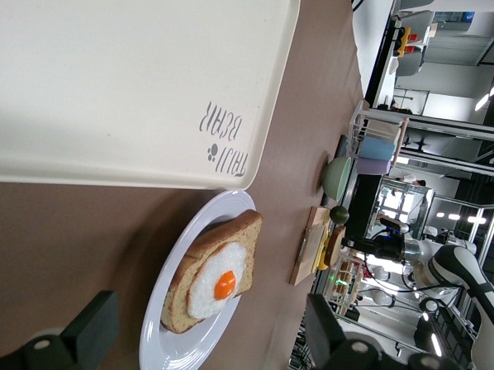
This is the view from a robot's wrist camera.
1. Does the gripper lie to the left of the tray @ (148, 87)? Write 1 for yes and 0 for no.
0
2. Considering only up and down in the image, which one takes the gripper away from the plate @ (172, 356)?
Up
3. Gripper needs to line up with the plate @ (172, 356). Right or left?
Left
4. Is the fried egg outside the sphere of radius 7 centimetres centered on the gripper fingertips? Write 1 for yes and 0 for no.
1
5. would the tray @ (148, 87) travel farther from the camera or closer to it on its way to the fried egg?
Farther
6. is the tray @ (148, 87) down or up from the plate @ (172, 356) in the frame
Up
